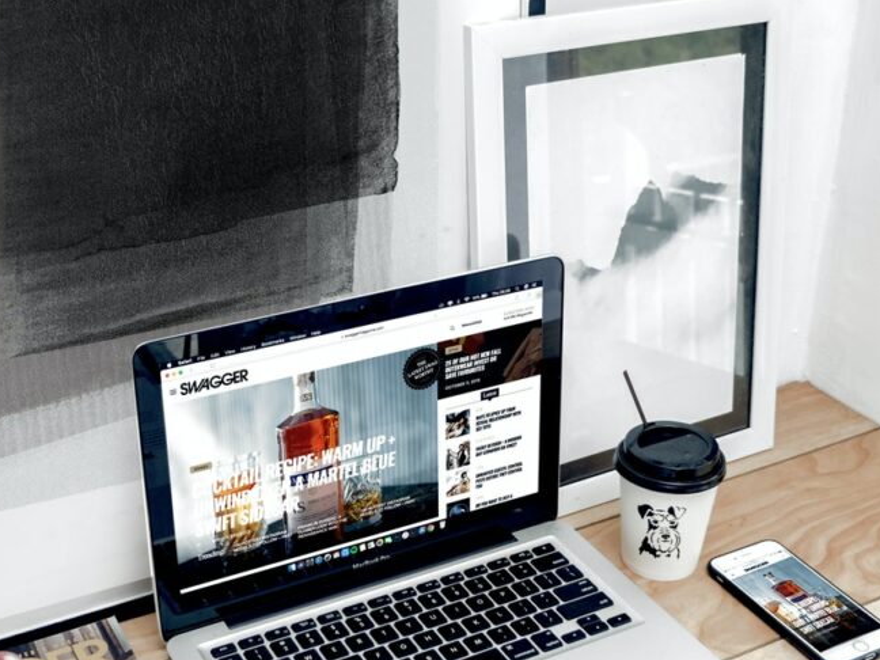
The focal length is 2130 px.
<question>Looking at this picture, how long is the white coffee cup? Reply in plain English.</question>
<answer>Measured along its longest side, the white coffee cup is about 0.11 metres.</answer>
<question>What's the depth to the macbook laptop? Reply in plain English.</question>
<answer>Looking through the camera, the macbook laptop is about 1.42 metres away.</answer>
